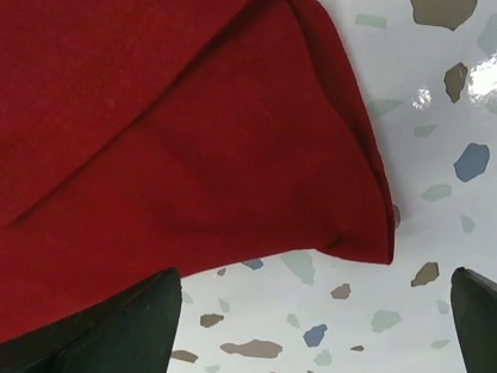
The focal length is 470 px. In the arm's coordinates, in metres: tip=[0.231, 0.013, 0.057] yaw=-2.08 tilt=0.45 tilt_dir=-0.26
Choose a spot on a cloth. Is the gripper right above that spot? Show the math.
Cloth: at (147, 109)
Spot straight below the gripper: (329, 219)
Offset right in the image ≈ -0.069 m
Offset up in the image ≈ 0.044 m
Image right, in the arm's axes = (cos(yaw), sin(yaw)) = (cos(-2.08), sin(-2.08)) = (-0.487, -0.873)
Image up, in the arm's axes = (-sin(yaw), cos(yaw)) = (0.873, -0.487)
Move = offset right · image right + offset up · image up = -0.069 · (-0.487, -0.873) + 0.044 · (0.873, -0.487) = (0.072, 0.039) m
Goal = tip + move = (0.231, 0.013) + (0.072, 0.039) = (0.303, 0.052) m
Length of the move = √(0.072² + 0.039²) = 0.082 m
Lined up (within 0.02 m)? 0.082 ≥ 0.02, so no
